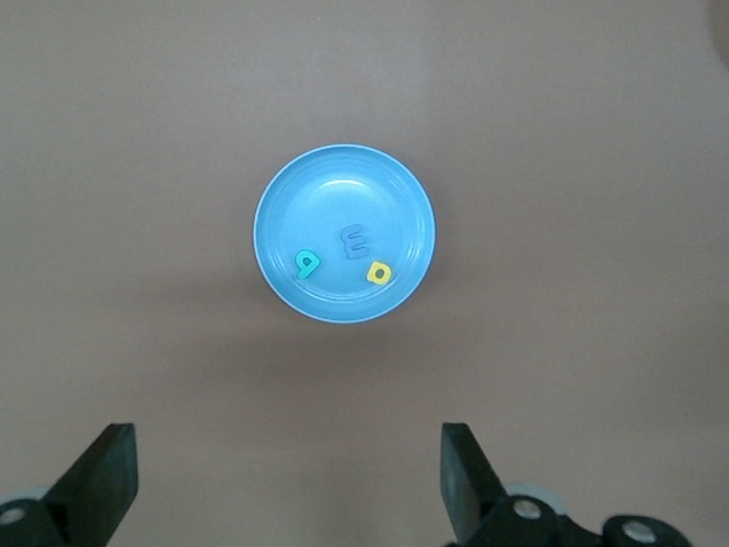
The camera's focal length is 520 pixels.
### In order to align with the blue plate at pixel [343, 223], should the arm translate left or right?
right

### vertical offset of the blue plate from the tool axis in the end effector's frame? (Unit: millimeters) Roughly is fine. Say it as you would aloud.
forty-three millimetres up

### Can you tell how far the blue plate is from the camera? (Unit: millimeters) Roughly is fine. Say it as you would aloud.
five hundred eighty millimetres

